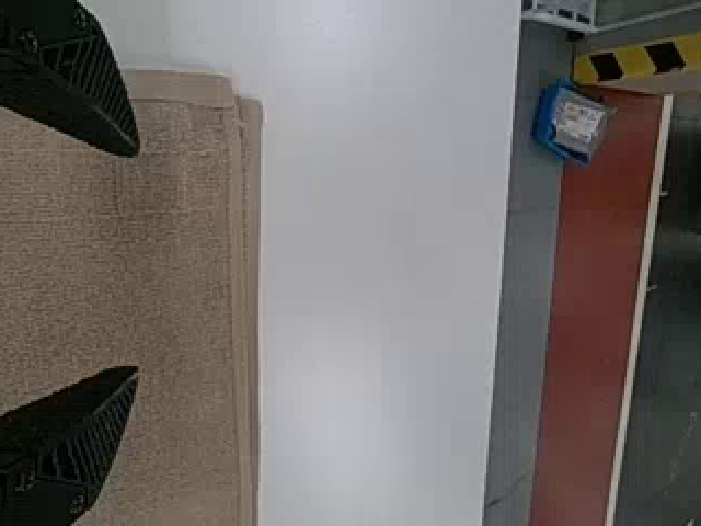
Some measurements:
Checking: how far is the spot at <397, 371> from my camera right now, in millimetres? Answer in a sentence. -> From where the picture was taken, the spot at <397, 371> is about 368 mm away.
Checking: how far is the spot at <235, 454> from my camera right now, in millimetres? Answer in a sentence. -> From where the picture was taken, the spot at <235, 454> is about 291 mm away.
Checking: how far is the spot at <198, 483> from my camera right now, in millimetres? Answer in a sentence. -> From where the picture was taken, the spot at <198, 483> is about 278 mm away.
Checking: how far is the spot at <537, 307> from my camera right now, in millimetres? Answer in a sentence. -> From where the picture was taken, the spot at <537, 307> is about 2086 mm away.
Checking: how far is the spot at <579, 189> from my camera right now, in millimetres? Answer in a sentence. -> From where the picture was taken, the spot at <579, 189> is about 2140 mm away.
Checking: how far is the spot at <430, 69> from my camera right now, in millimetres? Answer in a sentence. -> From where the picture was taken, the spot at <430, 69> is about 337 mm away.
